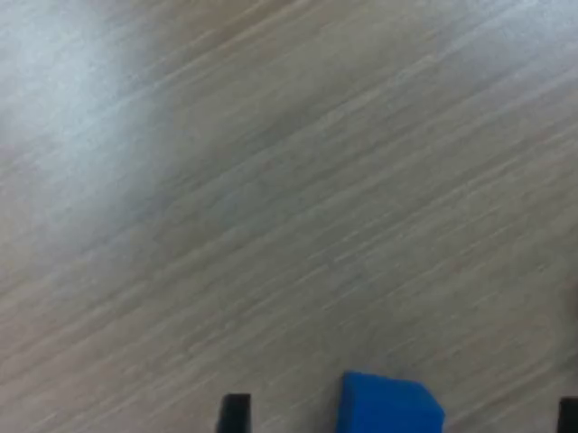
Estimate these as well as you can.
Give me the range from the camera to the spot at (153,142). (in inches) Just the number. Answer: 7.1
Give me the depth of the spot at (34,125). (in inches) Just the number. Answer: 7.1
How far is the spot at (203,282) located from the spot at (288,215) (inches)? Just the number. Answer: 1.4
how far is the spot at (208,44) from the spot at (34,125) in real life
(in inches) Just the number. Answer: 2.4
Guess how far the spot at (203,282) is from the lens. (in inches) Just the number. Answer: 7.0
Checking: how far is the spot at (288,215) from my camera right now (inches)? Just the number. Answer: 7.0
